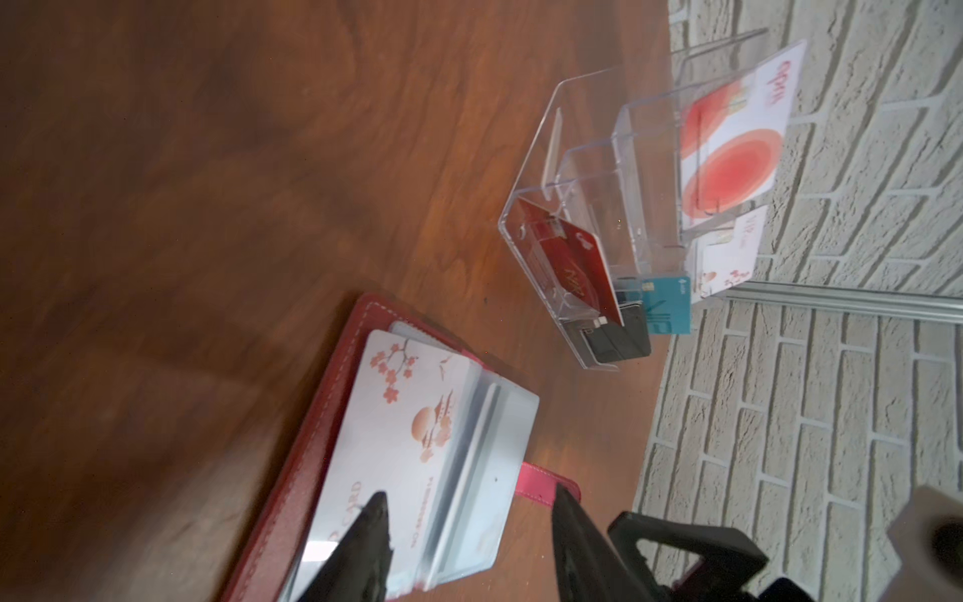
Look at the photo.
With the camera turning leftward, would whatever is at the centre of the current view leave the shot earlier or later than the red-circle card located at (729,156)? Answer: Later.
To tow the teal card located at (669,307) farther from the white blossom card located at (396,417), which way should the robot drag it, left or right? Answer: Right.
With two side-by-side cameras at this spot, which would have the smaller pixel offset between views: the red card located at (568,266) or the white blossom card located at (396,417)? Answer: The red card.
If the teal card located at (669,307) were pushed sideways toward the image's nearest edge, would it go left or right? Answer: Right.
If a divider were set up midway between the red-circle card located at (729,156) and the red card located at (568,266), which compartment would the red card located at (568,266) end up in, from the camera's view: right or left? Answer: Left.
